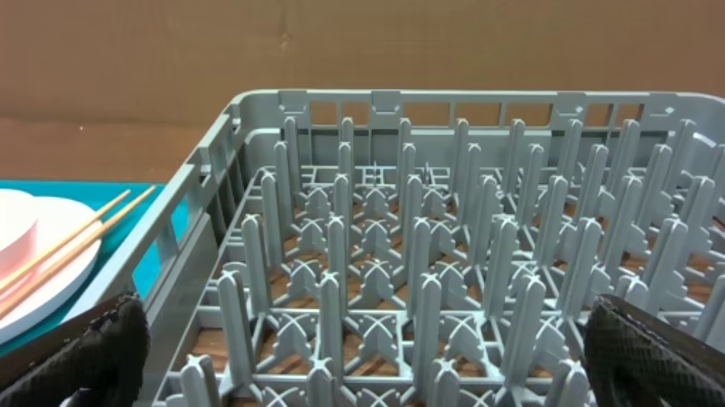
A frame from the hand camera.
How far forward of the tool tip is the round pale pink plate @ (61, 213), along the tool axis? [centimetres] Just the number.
26.4

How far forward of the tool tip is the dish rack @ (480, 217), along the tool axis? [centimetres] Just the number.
21.4

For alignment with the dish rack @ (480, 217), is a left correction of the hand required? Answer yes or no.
No

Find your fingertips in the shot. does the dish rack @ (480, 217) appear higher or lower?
Higher

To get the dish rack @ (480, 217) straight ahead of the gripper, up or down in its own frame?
down

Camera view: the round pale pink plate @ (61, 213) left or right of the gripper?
left

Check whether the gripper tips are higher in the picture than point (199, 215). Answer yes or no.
No

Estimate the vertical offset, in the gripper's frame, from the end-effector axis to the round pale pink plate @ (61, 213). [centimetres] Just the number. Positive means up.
-14.4

